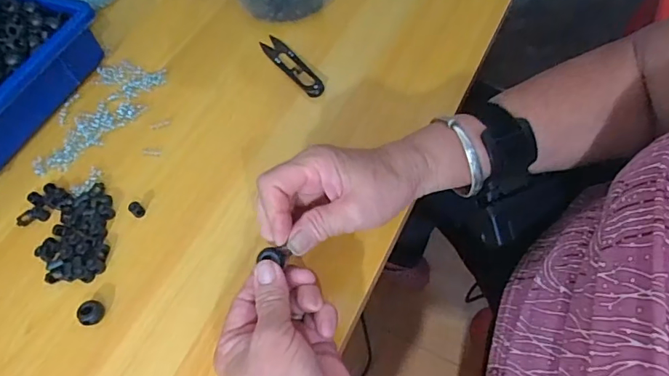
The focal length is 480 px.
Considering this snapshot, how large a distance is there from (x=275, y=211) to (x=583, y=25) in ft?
2.885

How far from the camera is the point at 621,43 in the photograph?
13.61 inches

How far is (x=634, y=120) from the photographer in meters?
0.325

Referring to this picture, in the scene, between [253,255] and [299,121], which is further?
[299,121]

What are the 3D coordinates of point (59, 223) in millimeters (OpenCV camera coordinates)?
(-227, 30, 404)

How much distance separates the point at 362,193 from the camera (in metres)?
0.300

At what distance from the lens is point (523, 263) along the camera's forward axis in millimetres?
371

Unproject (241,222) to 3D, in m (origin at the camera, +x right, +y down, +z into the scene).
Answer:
(-0.075, 0.027, 0.388)

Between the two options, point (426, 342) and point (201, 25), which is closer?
point (201, 25)

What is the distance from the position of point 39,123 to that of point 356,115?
30.2 centimetres

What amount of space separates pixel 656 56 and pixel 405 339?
61.9 cm

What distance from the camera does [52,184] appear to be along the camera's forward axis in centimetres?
42.7

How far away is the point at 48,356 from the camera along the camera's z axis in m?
0.355

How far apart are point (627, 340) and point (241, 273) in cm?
25.4

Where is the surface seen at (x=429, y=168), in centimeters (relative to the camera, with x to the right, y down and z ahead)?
(6.3, -1.3, 32.0)

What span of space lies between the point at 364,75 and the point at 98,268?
28.3cm

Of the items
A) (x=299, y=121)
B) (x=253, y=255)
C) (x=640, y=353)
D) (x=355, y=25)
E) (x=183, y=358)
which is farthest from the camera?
(x=355, y=25)

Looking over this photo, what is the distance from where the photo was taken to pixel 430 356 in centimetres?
81.3

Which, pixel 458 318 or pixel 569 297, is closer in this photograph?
pixel 569 297

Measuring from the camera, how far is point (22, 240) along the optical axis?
0.402 metres

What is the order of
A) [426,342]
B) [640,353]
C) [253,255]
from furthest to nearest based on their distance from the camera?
[426,342] → [253,255] → [640,353]

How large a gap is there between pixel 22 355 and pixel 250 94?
0.907 feet

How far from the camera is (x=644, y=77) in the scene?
32.2 centimetres
